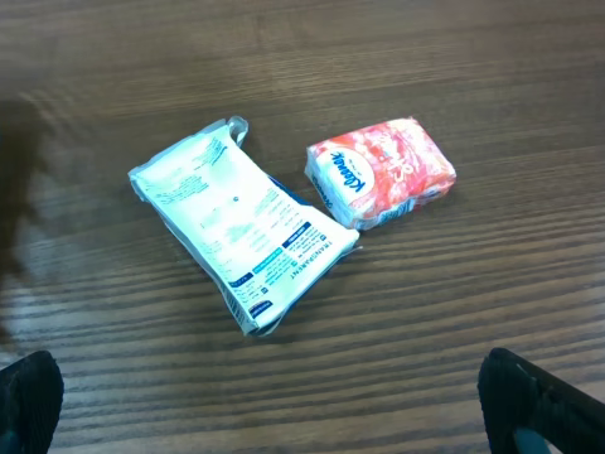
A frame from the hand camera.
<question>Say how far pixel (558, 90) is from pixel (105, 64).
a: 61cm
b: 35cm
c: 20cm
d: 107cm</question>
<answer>b</answer>
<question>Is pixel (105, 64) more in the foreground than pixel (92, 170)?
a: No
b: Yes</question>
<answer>a</answer>
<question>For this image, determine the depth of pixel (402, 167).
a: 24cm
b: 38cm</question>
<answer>a</answer>
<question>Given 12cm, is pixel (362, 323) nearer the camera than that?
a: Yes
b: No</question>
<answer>b</answer>
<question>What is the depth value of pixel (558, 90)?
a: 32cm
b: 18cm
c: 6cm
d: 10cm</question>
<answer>a</answer>
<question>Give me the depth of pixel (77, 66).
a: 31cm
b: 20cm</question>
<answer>a</answer>
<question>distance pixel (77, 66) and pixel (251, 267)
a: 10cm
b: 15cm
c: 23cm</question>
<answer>c</answer>
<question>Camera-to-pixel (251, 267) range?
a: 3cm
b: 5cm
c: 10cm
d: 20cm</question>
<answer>d</answer>
